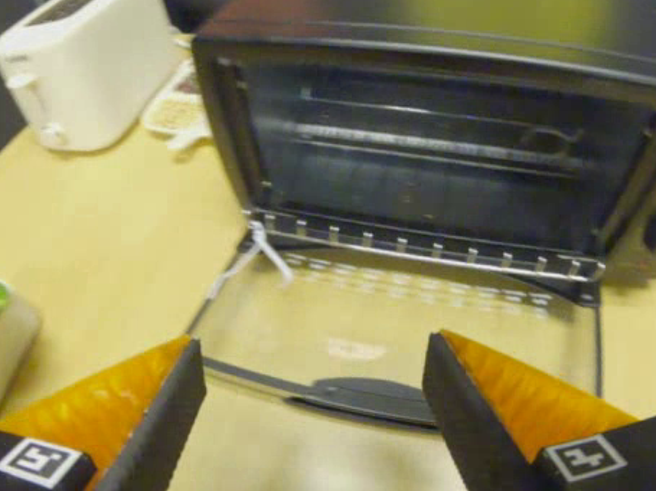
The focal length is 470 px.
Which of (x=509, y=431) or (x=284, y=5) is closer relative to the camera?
(x=509, y=431)

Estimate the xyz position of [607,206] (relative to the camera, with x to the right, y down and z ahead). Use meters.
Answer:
(0.173, -0.020, 0.250)

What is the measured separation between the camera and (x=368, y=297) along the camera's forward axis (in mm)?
339

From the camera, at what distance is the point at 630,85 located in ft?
0.554

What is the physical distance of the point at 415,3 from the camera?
0.736 ft

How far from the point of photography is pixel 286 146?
33.8 cm

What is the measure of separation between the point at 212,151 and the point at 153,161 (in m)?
0.068

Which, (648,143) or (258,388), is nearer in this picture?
(648,143)

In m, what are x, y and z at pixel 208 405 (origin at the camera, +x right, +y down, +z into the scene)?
(-0.077, 0.125, 0.284)

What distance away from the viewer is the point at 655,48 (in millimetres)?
179

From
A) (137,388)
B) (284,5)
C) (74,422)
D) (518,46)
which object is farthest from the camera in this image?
(284,5)

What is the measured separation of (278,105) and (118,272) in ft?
0.690

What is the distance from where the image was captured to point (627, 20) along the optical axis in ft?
0.657

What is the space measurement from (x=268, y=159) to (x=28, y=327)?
0.246 meters

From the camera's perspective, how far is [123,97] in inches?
18.34

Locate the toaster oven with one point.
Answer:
(480,130)

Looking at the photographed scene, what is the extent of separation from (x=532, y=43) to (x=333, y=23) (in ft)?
0.339

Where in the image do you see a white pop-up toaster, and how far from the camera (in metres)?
[87,59], 0.388 metres

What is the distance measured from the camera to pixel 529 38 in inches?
7.52
